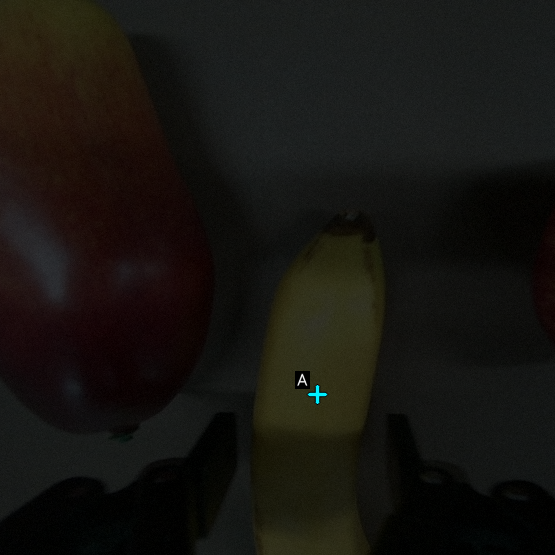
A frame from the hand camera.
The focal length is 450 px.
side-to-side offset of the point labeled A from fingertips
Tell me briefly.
Around 0.5 cm to the right.
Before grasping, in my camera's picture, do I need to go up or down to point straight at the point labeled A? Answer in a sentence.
I'd say up.
